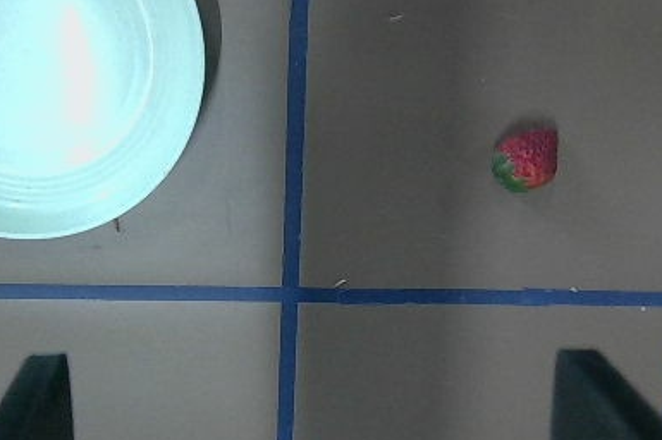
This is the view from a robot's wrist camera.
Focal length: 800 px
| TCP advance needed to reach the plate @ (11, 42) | 276 mm |
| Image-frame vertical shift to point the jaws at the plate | up |
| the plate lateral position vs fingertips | 145 mm left |
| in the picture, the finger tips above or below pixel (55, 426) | above |
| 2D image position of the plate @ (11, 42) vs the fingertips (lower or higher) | higher |
